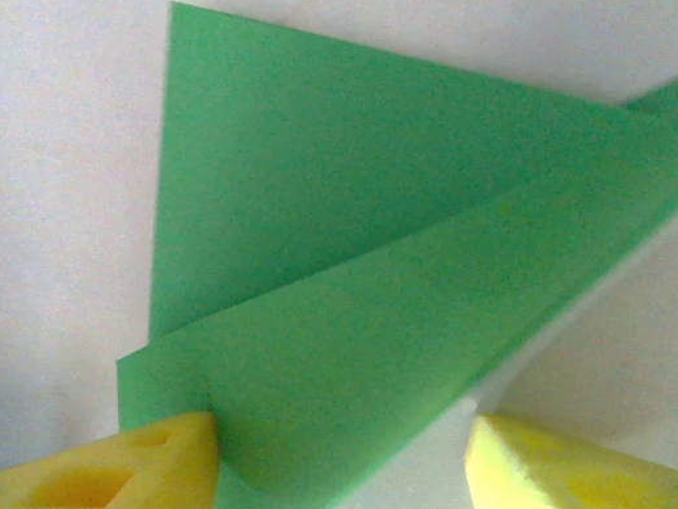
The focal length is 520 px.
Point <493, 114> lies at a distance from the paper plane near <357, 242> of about 2.9 centimetres.
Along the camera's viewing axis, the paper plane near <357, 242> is 8.6 centimetres out.
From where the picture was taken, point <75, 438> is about 13.6 centimetres away.
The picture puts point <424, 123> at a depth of 7.8 centimetres.
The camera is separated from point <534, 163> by 7.3 centimetres.
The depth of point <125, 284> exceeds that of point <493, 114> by 3.9 centimetres.
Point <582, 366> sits 8.2 centimetres from the camera.
